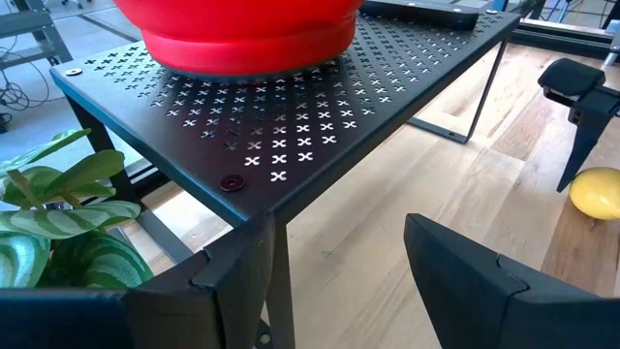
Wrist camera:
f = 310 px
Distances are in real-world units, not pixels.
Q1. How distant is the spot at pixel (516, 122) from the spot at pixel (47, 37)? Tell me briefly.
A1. The distance is about 303.2 centimetres.

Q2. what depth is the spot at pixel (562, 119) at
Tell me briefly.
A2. I'd estimate 40.0 centimetres.

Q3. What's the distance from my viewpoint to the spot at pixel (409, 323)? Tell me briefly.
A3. Looks like 21.8 centimetres.

